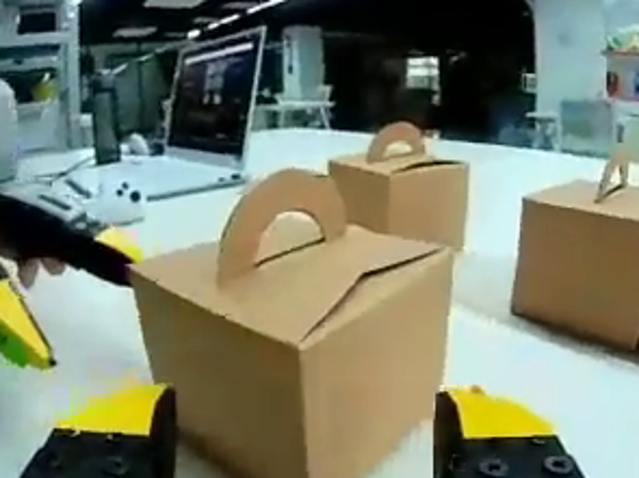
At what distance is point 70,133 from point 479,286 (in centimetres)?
216.6

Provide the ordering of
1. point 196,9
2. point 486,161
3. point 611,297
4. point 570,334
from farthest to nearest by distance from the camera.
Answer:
point 196,9
point 486,161
point 570,334
point 611,297

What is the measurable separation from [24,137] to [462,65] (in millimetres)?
4532

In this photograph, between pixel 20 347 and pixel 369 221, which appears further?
pixel 369 221

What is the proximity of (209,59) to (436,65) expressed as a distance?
4.62 m

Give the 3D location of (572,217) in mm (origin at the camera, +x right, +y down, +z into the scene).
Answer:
(152, -9, 245)

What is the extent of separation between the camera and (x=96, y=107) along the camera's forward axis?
1001 mm

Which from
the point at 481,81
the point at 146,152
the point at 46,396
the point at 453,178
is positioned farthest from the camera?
the point at 481,81

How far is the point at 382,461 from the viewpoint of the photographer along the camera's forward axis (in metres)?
0.18

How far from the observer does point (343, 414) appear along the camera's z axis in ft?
0.47

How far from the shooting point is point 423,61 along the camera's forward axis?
16.080 ft

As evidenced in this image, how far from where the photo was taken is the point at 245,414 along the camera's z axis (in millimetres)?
148

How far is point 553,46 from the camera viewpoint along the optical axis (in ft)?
14.63

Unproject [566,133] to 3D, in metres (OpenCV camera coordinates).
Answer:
(1.783, -0.709, 2.883)

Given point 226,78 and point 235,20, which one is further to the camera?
point 235,20

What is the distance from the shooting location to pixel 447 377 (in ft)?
0.77

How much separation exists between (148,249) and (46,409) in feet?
0.84

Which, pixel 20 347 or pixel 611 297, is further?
pixel 611 297

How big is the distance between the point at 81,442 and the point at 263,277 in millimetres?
92

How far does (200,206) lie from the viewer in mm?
608

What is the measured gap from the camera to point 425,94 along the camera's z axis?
4998mm

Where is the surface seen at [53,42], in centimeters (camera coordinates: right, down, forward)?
(-120.7, -85.4, 166.6)

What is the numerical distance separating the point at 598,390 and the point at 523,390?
0.04m
